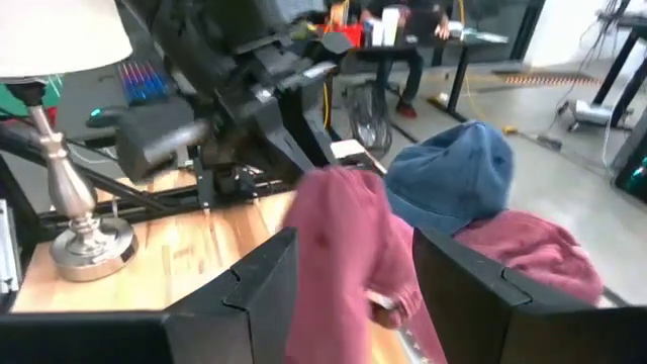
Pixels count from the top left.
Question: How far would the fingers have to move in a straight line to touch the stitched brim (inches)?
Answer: That's about 13.4 inches.

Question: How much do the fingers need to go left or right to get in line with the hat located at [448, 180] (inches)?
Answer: That's 5.3 inches right.

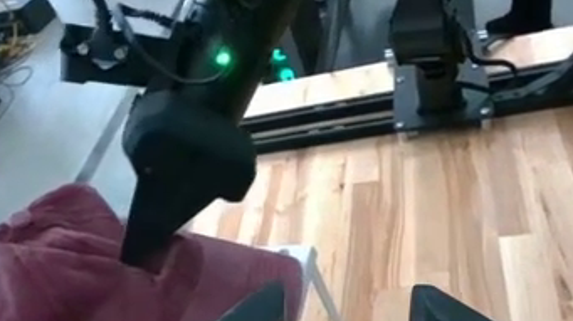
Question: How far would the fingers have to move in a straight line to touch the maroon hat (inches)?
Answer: That's about 11.3 inches.

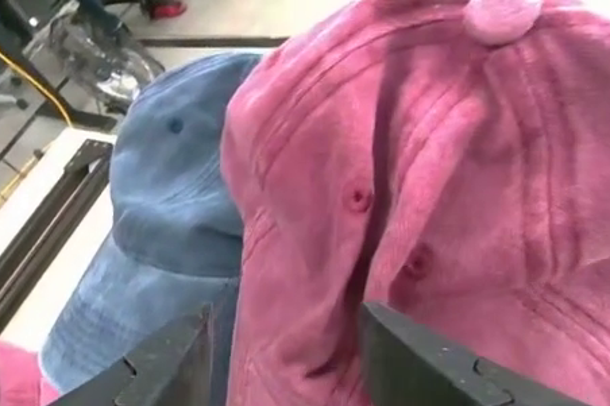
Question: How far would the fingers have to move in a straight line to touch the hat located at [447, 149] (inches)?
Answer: That's about 2.6 inches.

